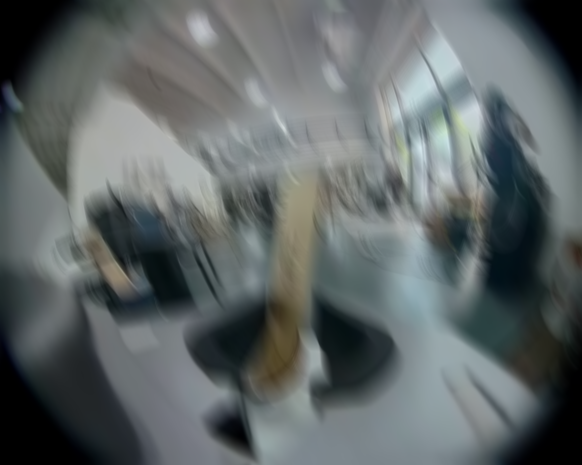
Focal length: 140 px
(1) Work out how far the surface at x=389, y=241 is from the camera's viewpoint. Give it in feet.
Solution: approximately 5.7 ft
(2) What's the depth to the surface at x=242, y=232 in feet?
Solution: approximately 11.0 ft
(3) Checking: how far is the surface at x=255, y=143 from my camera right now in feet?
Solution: approximately 18.6 ft
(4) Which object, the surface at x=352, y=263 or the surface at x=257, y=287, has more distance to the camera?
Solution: the surface at x=352, y=263
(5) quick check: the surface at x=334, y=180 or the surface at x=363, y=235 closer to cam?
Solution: the surface at x=363, y=235
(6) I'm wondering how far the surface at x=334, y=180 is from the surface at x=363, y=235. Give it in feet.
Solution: approximately 20.4 ft
